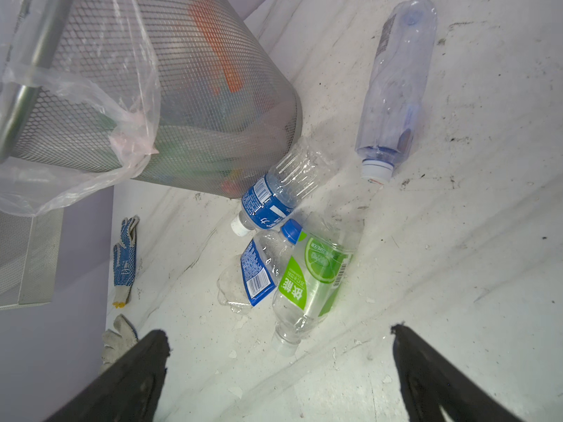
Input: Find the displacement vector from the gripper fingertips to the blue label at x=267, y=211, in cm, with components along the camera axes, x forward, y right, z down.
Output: (21.6, -1.1, -4.1)
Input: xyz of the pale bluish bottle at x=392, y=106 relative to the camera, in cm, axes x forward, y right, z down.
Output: (24.5, 12.0, -9.5)
